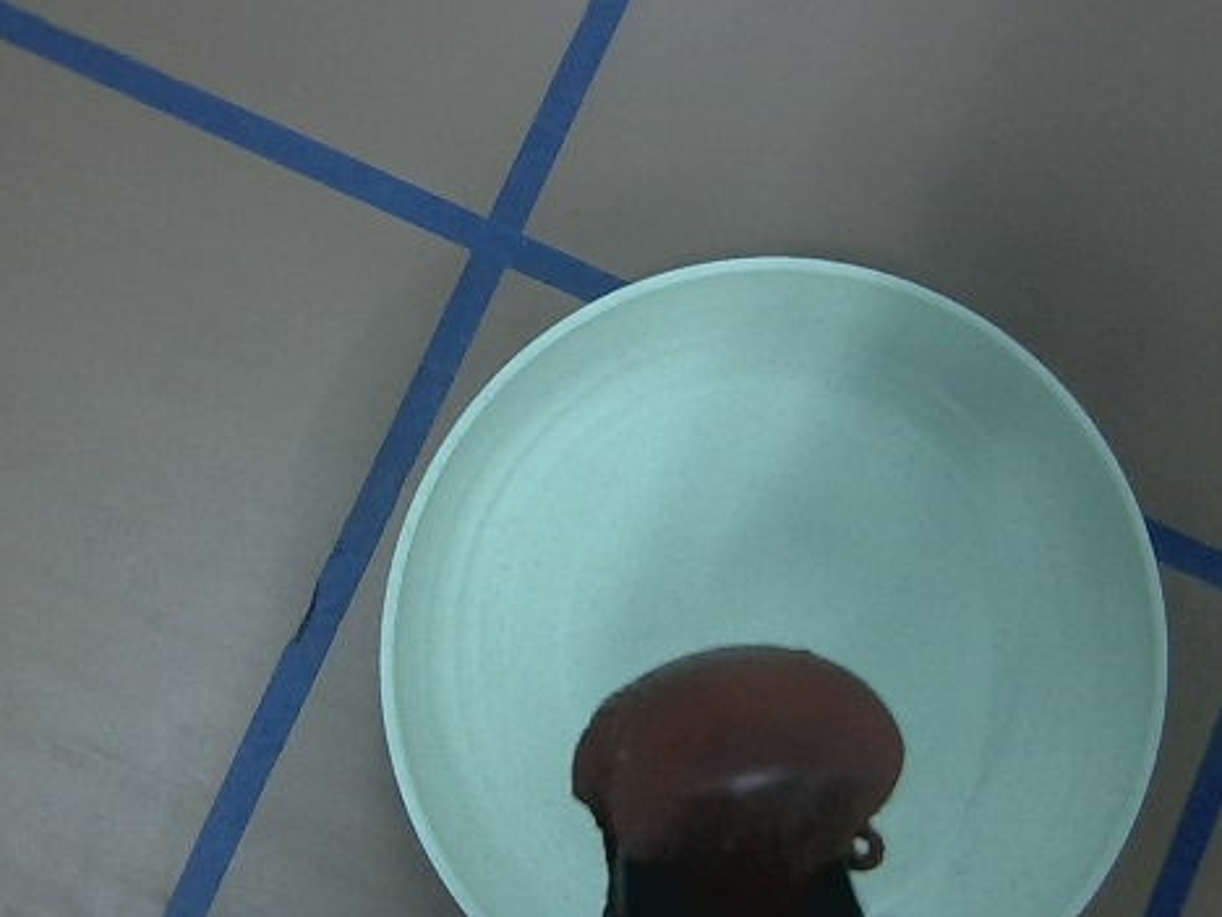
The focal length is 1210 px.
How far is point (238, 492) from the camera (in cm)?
31.6
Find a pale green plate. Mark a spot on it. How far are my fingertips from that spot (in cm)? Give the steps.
Where the fingertips would meet: at (721, 874), depth ≈ 16.0 cm
Pale green plate: at (782, 450), depth ≈ 32.6 cm
Ahead = object depth − fingertip depth = 32.6 − 16.0 = 16.6 cm
Right of the fingertips ≈ 2.8 cm
Down from the fingertips ≈ -5.4 cm
Total distance = √(ahead² + right² + down²) = √(16.6² + 2.8² + (-5.4)²) = 17.7 cm
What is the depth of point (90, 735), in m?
0.309
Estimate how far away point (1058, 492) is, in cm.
32.0
